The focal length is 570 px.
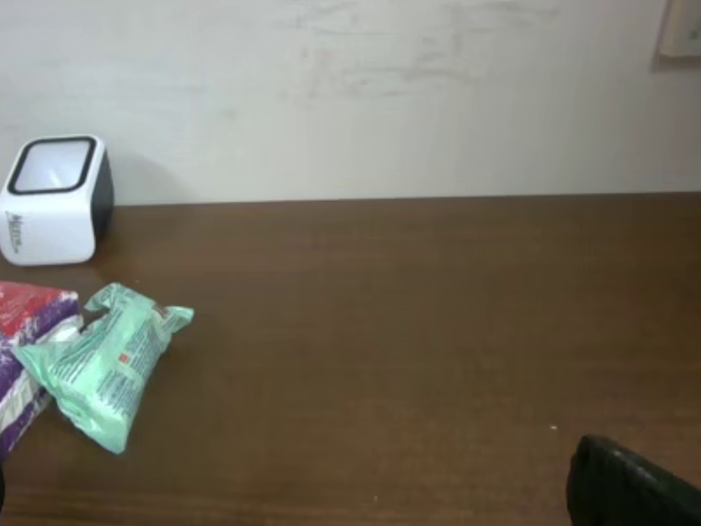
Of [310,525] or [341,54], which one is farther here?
[341,54]

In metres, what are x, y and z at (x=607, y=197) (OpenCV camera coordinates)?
(0.272, -0.070, 0.640)

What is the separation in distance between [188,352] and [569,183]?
0.46m

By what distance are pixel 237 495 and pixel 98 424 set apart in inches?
3.51

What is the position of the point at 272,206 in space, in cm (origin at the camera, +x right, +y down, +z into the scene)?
(-8.9, -6.3, 62.4)

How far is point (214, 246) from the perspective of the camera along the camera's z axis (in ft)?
1.77

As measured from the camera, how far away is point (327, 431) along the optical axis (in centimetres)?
33.7

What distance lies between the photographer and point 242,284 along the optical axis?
0.48 metres

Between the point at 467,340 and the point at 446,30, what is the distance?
31.4cm

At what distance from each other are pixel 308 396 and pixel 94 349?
5.35 inches

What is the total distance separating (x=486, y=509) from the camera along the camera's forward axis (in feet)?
0.96

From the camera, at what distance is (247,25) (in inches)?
21.32

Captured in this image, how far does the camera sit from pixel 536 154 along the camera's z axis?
0.63 metres

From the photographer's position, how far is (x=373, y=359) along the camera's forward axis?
15.56 inches

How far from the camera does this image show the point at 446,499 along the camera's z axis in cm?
29.8

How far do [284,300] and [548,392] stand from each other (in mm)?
203

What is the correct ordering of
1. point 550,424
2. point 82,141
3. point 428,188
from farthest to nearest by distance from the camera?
point 428,188
point 82,141
point 550,424

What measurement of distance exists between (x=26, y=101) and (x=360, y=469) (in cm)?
51.6

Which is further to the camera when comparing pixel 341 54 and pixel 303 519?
pixel 341 54

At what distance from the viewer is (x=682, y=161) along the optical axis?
0.64 m

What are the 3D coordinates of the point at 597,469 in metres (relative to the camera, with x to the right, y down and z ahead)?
(0.038, 0.032, 0.092)

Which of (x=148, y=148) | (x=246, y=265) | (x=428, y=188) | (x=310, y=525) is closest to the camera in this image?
(x=310, y=525)

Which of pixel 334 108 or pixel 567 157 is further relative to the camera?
pixel 567 157
